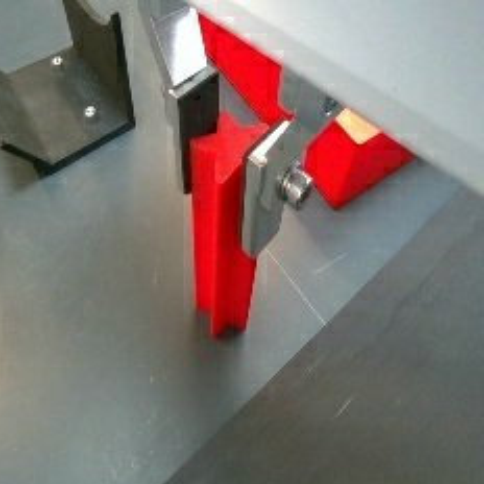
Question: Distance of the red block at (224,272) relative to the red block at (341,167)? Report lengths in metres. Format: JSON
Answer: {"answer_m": 0.120}

